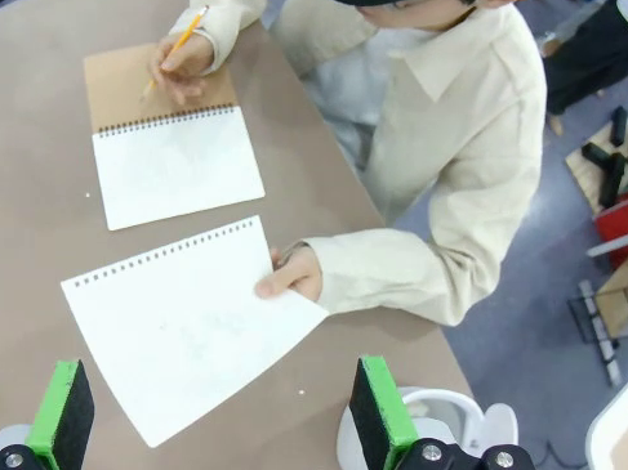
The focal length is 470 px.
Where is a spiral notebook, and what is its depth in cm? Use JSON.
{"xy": [168, 161], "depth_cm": 60.6}
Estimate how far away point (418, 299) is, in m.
0.549
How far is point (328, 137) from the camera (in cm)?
64.9
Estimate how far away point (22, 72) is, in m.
0.606
